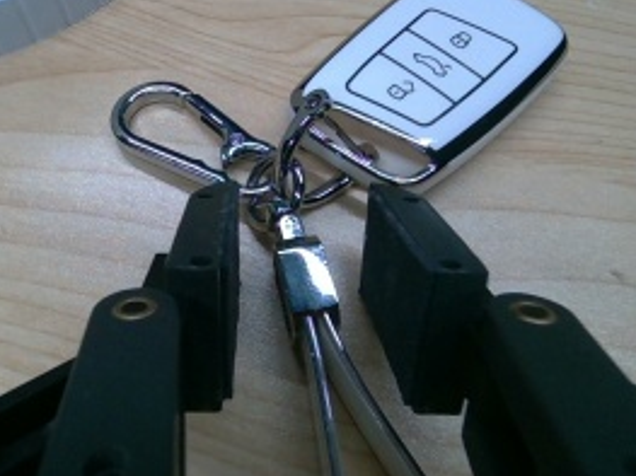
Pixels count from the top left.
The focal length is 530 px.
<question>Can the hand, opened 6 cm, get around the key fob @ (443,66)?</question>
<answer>Yes</answer>
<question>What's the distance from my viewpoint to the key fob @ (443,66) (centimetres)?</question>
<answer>About 11.6 cm</answer>
